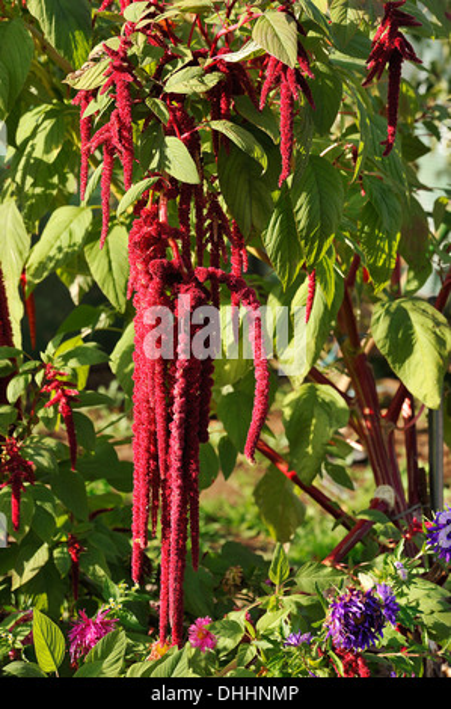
How far back from the lens is the drooping red flower spike at (171, 305)? Use m. Round it. Just the number.

1.4

Find out if the red amaranth flower tassel at (285, 128) is farther than 2 m from the camera

no

Depth check: which is nearer the camera, the spot at pixel (281, 492) or the green leaf at (317, 205)?

green leaf at (317, 205)

Does the spot at pixel (388, 230) lie beyond 0.7 m of the camera?

yes

Give me the range from the camera to the spot at pixel (65, 494). Use m. Round it. Just the number.

1.9

